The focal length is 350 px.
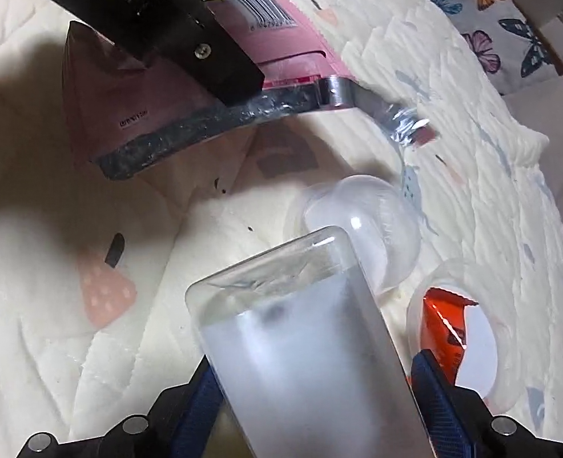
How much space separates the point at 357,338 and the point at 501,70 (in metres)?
1.208

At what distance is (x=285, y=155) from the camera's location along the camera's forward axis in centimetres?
15.4

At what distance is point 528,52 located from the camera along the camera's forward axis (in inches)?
32.70

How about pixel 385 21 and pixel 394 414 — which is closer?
pixel 394 414

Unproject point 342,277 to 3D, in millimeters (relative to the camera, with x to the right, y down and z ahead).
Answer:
(15, 12, 87)

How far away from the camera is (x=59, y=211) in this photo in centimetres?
9.8

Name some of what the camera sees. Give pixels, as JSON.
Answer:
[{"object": "crinkled foil strip", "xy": [374, 111]}, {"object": "clear plastic bottle", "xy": [317, 382]}]

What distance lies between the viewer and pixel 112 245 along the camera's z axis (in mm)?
103

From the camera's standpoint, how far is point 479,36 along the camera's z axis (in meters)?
0.903

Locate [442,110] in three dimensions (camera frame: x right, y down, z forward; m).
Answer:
(0.134, -0.105, 0.267)

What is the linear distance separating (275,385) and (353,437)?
0.91 inches

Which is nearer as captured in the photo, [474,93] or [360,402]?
[360,402]

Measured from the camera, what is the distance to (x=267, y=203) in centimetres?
13.9

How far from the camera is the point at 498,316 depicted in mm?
192

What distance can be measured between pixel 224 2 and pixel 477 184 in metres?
0.229

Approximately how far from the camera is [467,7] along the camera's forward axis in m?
0.914

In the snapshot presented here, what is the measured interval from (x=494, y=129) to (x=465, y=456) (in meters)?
0.368

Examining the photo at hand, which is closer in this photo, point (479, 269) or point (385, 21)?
point (479, 269)
